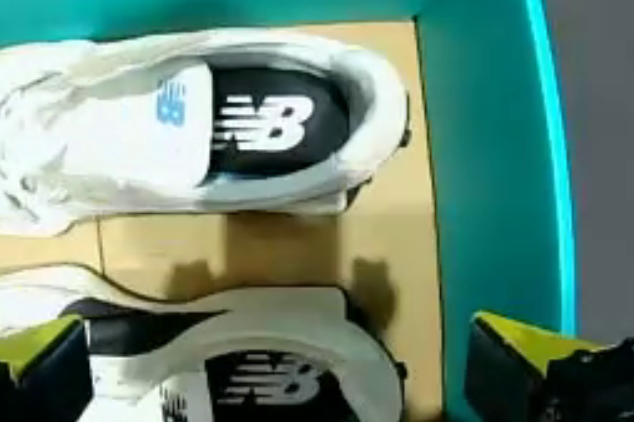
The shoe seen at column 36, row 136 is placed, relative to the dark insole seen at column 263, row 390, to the left in this shot.
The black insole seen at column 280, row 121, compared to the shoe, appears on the right side in the image.
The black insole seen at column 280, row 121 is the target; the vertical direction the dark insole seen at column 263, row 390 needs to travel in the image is up.
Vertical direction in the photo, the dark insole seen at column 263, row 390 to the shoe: up.
